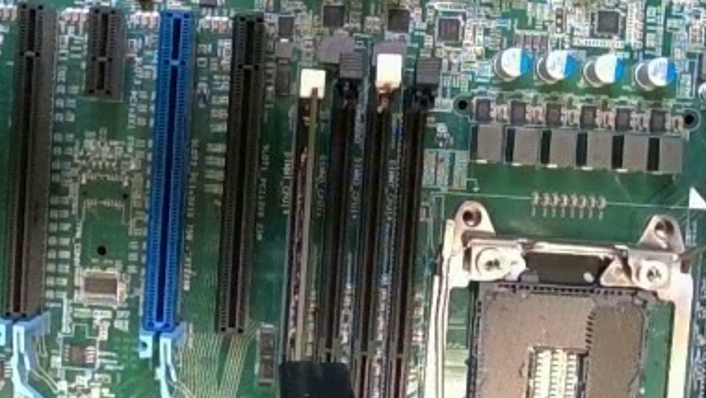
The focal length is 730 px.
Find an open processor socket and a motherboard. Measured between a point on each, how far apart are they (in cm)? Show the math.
Open processor socket: at (565, 365), depth: about 21.4 cm
Motherboard: at (130, 207), depth: about 21.6 cm
Difference across the image: about 13.6 cm
Depth difference = 21.6 - 21.4 = 0.2 cm
Distance = sqrt(difference across the image^2 + depth difference^2) = sqrt(13.6^2 + 0.2^2) = 13.6 cm
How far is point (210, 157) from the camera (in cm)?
21.5
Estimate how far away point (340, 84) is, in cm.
20.3
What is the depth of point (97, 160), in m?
0.216
